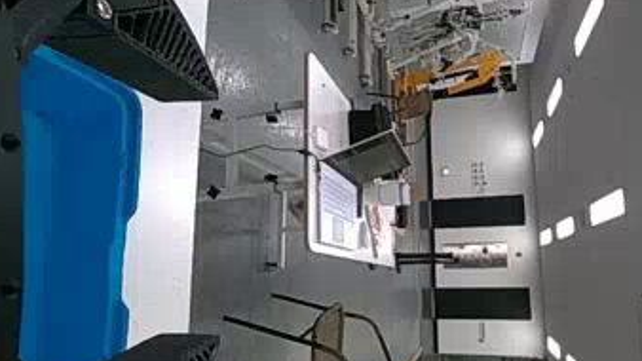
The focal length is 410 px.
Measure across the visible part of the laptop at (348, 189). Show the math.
Real size ≈ 35.8 cm
Endpoints: (319, 236), (385, 131)
Apparent size = sqrt((385 - 319)^2 + (236 - 131)^2) = 124 px
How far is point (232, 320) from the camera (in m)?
1.861
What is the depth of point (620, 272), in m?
4.566
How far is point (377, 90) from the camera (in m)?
5.138
